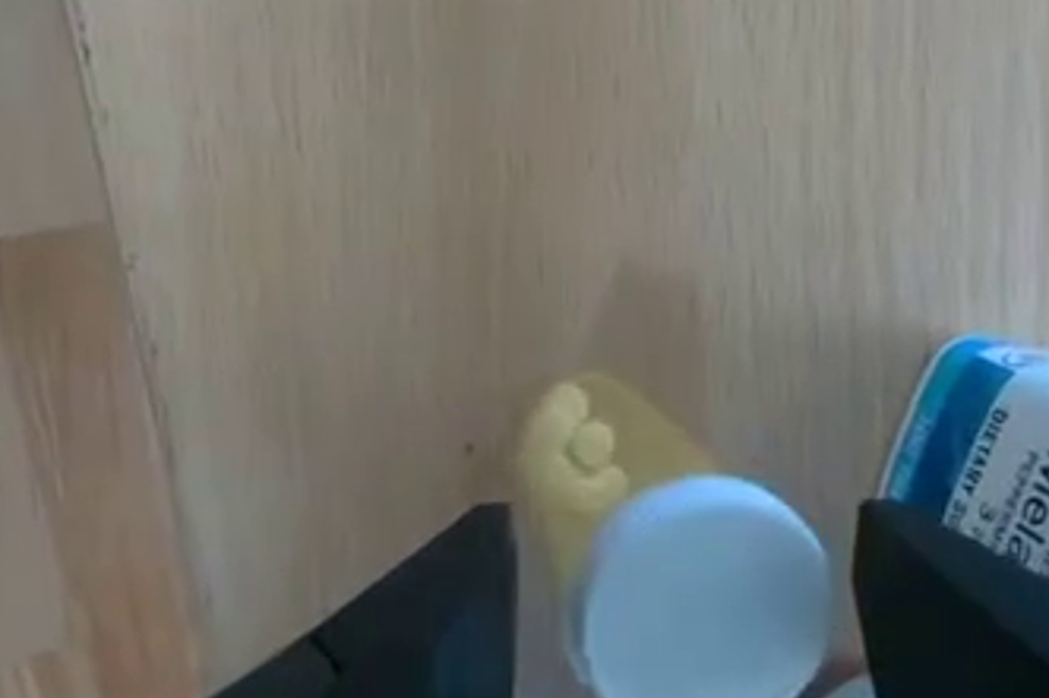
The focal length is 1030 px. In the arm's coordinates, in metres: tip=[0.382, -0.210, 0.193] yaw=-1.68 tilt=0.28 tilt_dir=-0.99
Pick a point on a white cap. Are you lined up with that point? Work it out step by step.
White cap: at (677, 601)
Spot straight below the gripper: (700, 541)
Error right in the image ≈ -0.006 m
Error up in the image ≈ -0.002 m
Image right, in the arm's axes = (cos(yaw), sin(yaw)) = (cos(-1.68), sin(-1.68)) = (-0.109, -0.994)
Image up, in the arm's axes = (-sin(yaw), cos(yaw)) = (0.994, -0.109)
Move = error right * image right + error up * image up = -0.006 * (-0.109, -0.994) + (-0.002) * (0.994, -0.109) = (-0.001, 0.006) m
Goal = tip + move = (0.382, -0.210) + (-0.001, 0.006) = (0.381, -0.204) m
Length of the move = sqrt((-0.001)^2 + 0.006^2) = 0.006 m
Lined up (within 0.02 m)? 0.006 < 0.02, so yes
